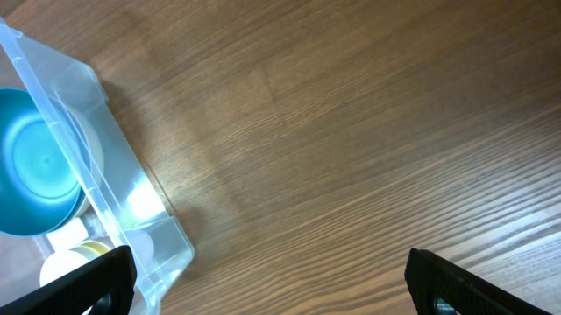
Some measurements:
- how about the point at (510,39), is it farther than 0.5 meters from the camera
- No.
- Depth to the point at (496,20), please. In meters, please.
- 0.340 meters.
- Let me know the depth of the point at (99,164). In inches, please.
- 13.3 inches.
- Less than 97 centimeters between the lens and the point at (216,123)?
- Yes.
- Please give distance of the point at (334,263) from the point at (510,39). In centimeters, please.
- 35.4 centimeters.
